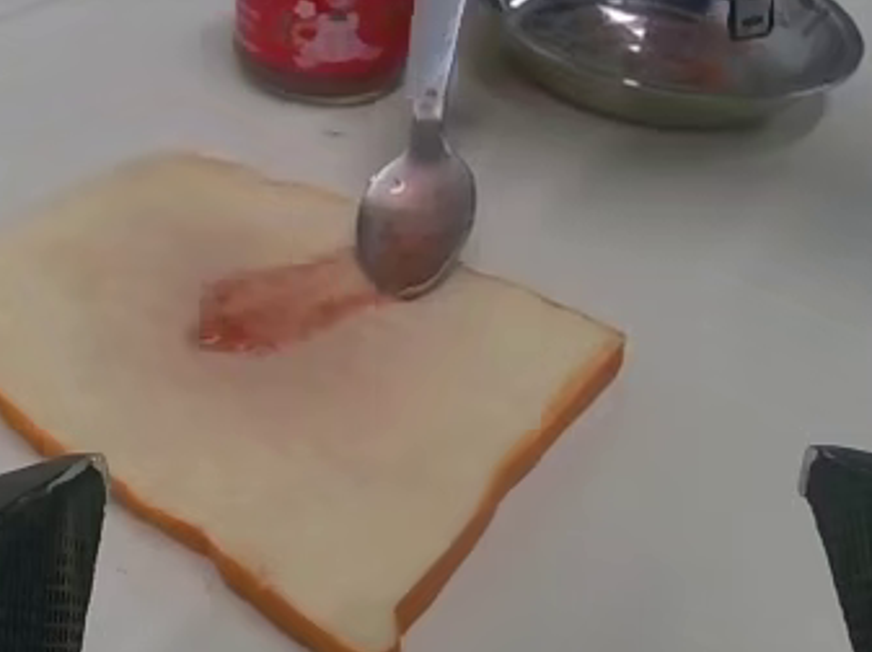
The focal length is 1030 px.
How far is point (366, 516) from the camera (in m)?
0.20
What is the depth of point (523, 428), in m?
0.22
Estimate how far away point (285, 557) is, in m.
0.19
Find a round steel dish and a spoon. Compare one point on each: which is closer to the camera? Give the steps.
Round steel dish: pixel (674, 24), depth ≈ 38.0 cm
Spoon: pixel (420, 218), depth ≈ 23.9 cm
Depths: 23.9 < 38.0
Answer: spoon
